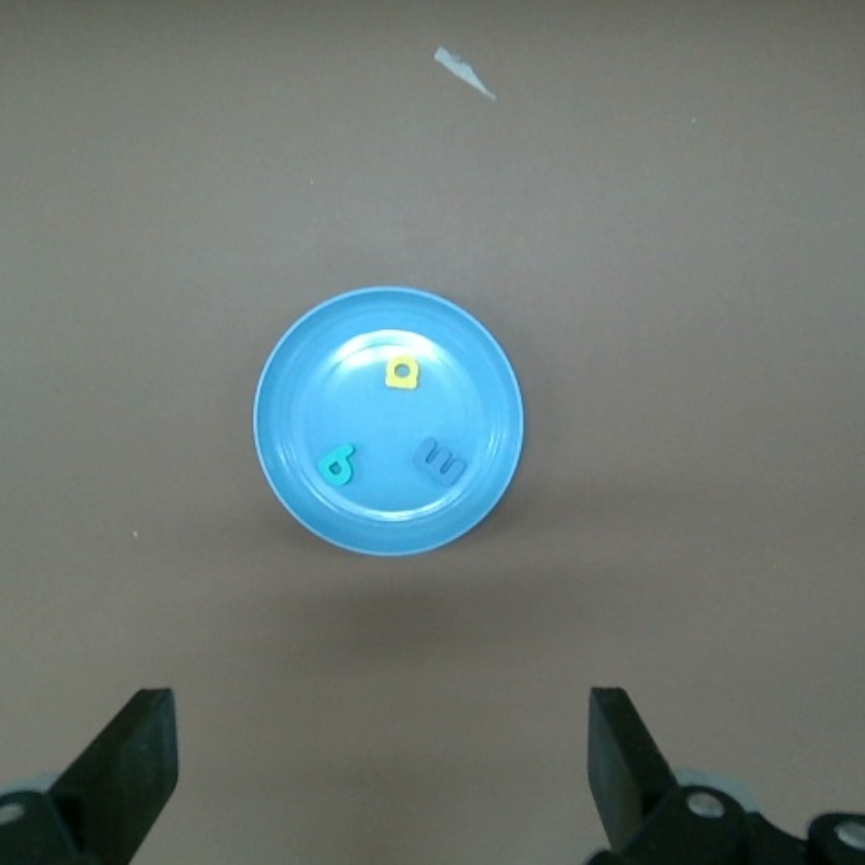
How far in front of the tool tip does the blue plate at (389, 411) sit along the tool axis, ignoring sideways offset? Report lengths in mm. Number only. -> 373
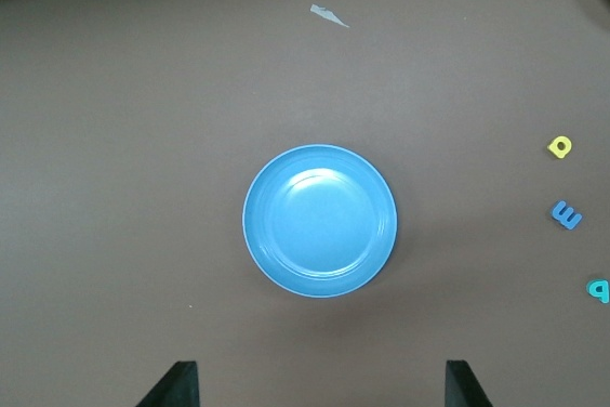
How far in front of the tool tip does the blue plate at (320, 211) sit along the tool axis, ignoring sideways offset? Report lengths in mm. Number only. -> 392
